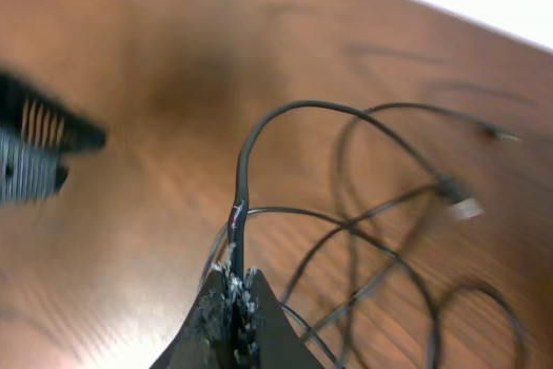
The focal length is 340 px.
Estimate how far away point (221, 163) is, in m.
0.36
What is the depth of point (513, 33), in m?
0.36
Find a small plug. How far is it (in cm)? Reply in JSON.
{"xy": [466, 209], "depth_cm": 31.0}
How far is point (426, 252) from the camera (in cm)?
30.4
